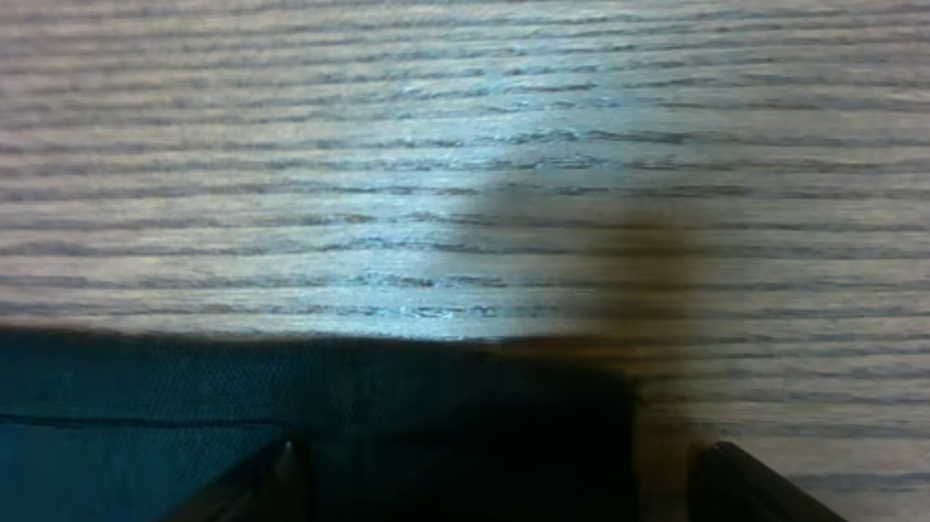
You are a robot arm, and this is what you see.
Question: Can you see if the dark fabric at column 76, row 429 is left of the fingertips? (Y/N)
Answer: Y

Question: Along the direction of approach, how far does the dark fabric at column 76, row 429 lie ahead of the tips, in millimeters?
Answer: Estimated 10 millimeters.

